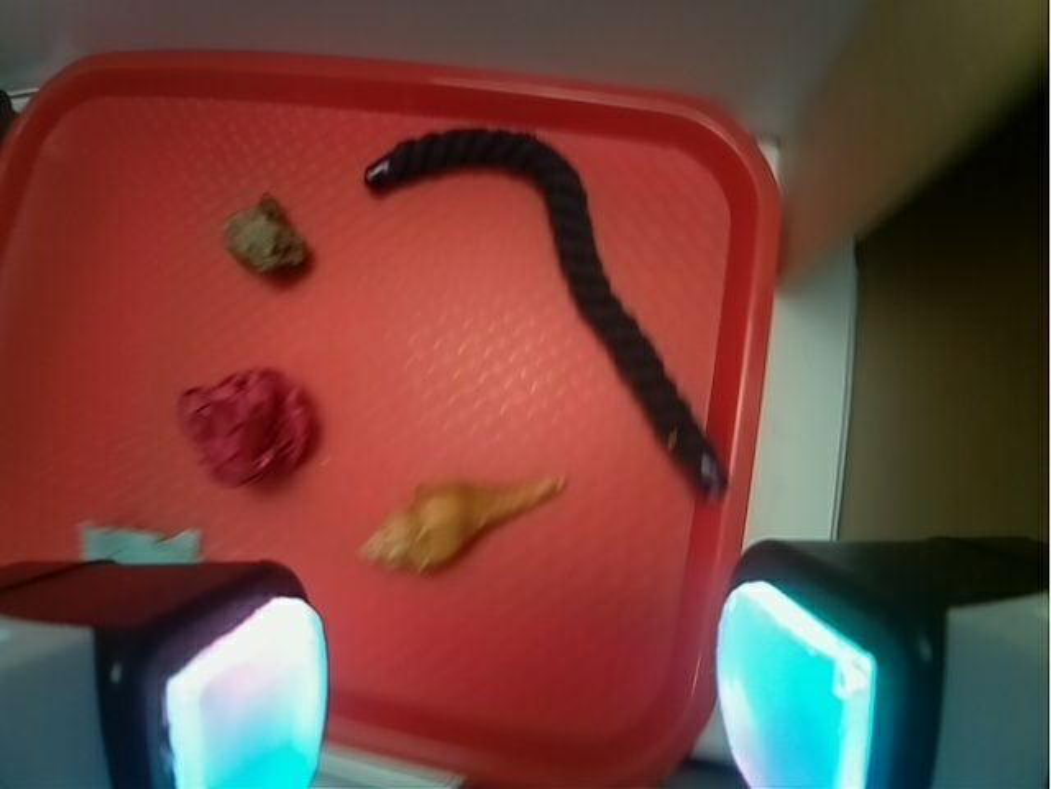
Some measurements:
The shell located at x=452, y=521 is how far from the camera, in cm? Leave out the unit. 21.1
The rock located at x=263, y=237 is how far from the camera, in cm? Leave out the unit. 22.7
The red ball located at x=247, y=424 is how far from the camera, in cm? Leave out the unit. 20.7
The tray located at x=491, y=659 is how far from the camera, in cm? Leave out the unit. 22.7
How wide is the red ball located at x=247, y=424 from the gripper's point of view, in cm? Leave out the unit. 5.0
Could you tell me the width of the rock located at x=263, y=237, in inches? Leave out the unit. 1.1
